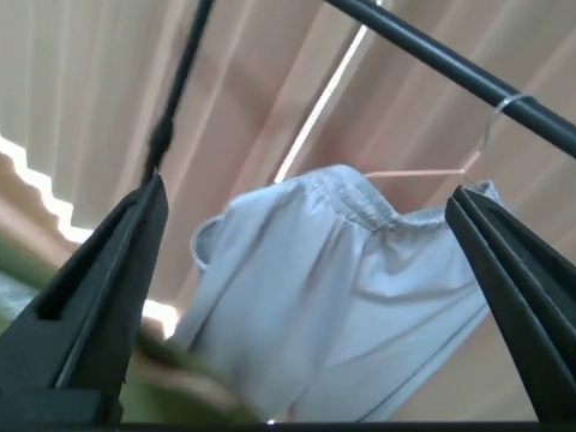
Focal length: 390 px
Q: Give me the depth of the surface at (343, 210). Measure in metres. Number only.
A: 0.358
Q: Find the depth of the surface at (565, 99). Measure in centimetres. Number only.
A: 48.1
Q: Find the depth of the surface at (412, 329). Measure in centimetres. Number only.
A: 50.0
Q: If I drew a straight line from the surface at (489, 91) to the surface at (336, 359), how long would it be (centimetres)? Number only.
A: 36.8
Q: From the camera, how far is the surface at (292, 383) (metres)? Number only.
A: 0.527
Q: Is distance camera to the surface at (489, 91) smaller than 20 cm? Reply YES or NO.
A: NO.
